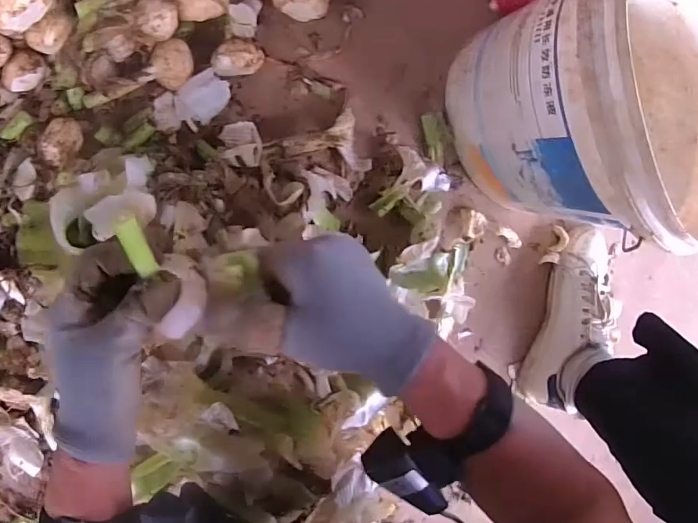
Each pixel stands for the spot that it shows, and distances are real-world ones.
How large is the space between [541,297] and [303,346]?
424mm

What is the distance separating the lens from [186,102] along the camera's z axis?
378mm

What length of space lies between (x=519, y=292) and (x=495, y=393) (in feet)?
1.032

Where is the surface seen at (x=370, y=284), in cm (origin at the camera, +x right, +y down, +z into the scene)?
(1.2, 1.3, 27.1)

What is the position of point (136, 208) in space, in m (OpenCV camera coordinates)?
(-0.132, -0.035, 0.278)

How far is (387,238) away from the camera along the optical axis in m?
0.493

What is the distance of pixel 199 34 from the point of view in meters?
0.394

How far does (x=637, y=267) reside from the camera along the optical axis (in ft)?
2.209

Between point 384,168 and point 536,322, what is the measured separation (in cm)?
29.2

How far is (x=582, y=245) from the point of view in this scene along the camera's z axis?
0.554 m

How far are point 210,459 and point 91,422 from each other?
120mm

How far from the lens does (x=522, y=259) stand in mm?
564

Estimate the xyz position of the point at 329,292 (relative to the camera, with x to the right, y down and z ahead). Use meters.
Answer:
(-0.011, 0.017, 0.266)

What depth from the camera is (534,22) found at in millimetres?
357

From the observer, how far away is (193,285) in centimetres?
27.8

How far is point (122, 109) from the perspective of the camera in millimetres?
385
